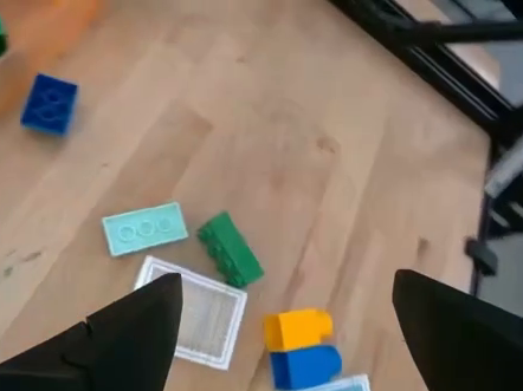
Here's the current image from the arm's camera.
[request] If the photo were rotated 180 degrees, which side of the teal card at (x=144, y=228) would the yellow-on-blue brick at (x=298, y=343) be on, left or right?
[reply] left
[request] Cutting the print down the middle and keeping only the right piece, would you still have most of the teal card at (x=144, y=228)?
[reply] no
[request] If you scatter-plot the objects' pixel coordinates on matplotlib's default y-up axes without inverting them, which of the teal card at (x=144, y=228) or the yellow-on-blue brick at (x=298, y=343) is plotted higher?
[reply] the yellow-on-blue brick
